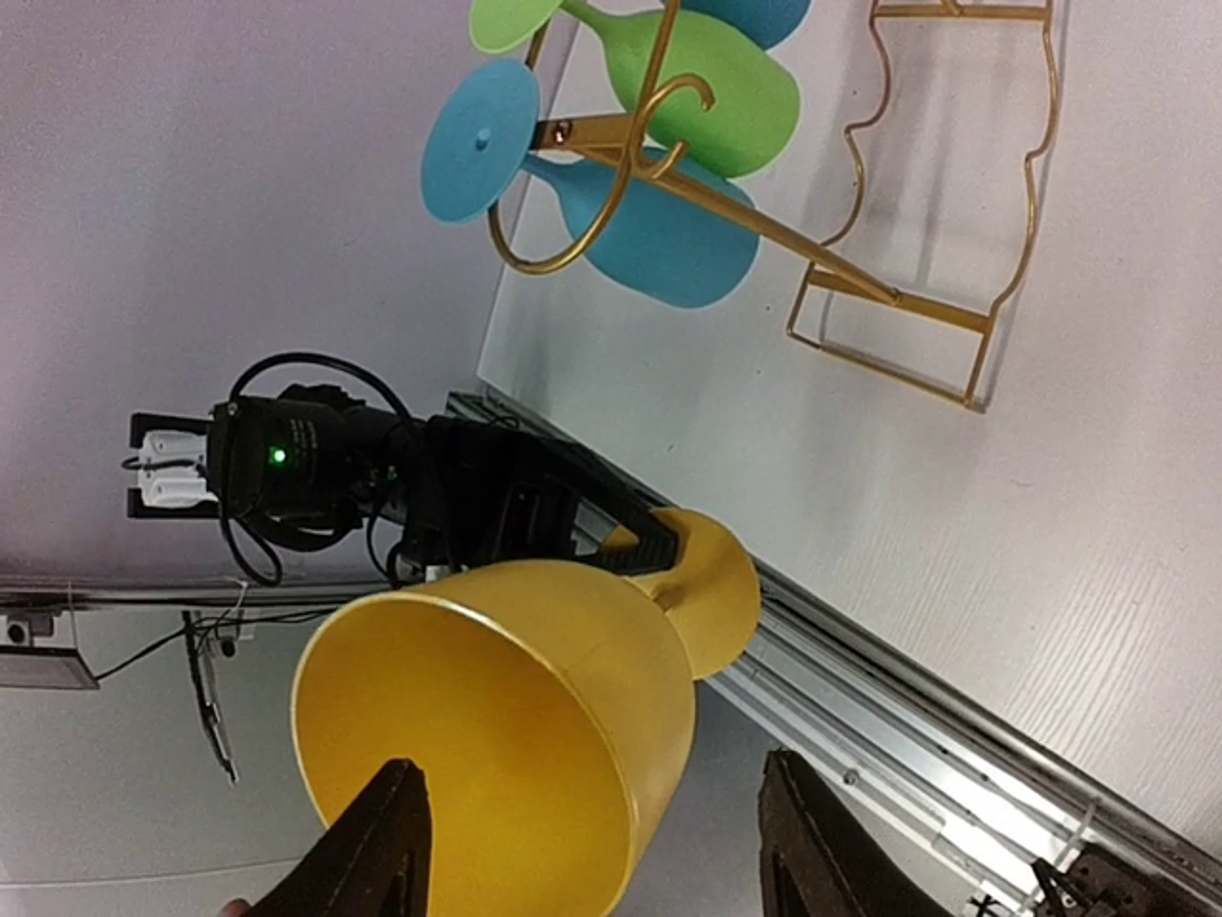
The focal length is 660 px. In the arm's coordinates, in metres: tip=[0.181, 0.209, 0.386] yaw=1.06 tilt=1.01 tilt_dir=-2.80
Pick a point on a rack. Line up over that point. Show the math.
Rack: pixel (604, 138)
Where the gripper would land: (1062, 584)
Offset right in the picture ≈ -0.062 m
Offset up in the picture ≈ 0.172 m
Picture right, in the arm's axes = (cos(yaw), sin(yaw)) = (cos(1.06), sin(1.06)) = (0.489, 0.872)
Picture up, in the arm's axes = (-sin(yaw), cos(yaw)) = (-0.872, 0.489)
Move = offset right × picture right + offset up × picture up = -0.062 × (0.489, 0.872) + 0.172 × (-0.872, 0.489) = (-0.180, 0.030) m
Target = tip + move = (0.181, 0.209) + (-0.180, 0.030) = (0.001, 0.239) m
Distance to move = √((-0.180)² + 0.030²) = 0.182 m
Lined up before the move (within 0.02 m)? 0.182 ≥ 0.02, so no
